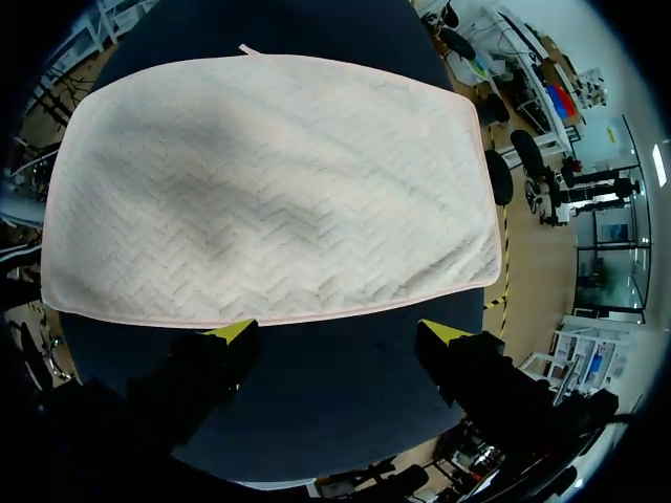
The spot at pixel (314, 420) is at a depth of 209 mm.
From the spot at pixel (238, 250) to the spot at pixel (367, 177) it is 153 mm.
Of the spot at pixel (238, 250) and the spot at pixel (350, 225), the more distant from the viewpoint is the spot at pixel (350, 225).
Of the pair the spot at pixel (278, 195) and the spot at pixel (395, 174), the one farther out is the spot at pixel (395, 174).
Looking through the camera, the spot at pixel (404, 72) is about 264 mm away.
Taking depth into account, the spot at pixel (404, 72) and the spot at pixel (395, 174) are 205 mm apart.
The spot at pixel (367, 177) is at a depth of 231 mm.
